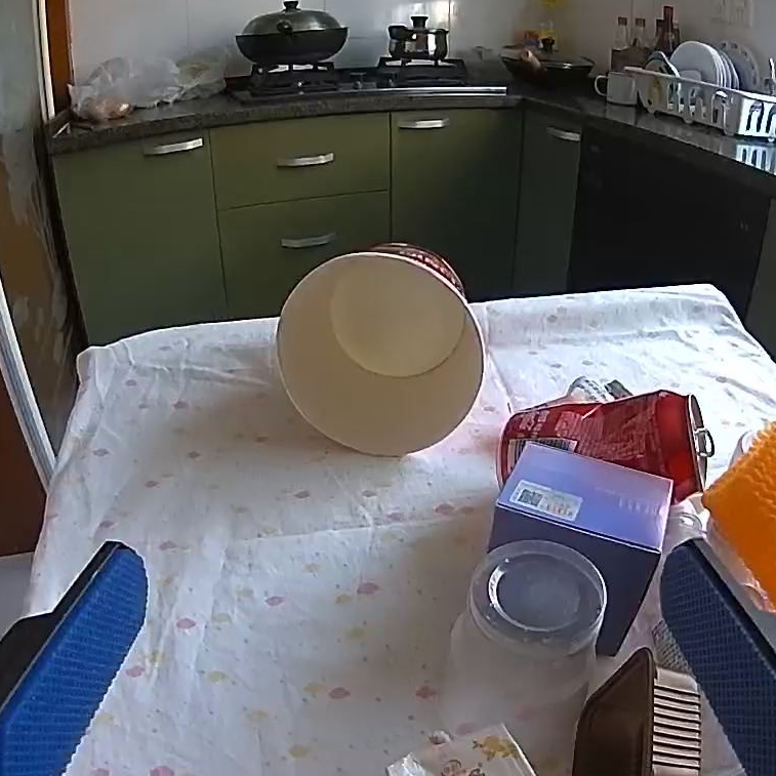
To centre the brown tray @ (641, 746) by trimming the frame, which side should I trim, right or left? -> Left.
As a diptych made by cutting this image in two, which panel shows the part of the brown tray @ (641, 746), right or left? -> Right.
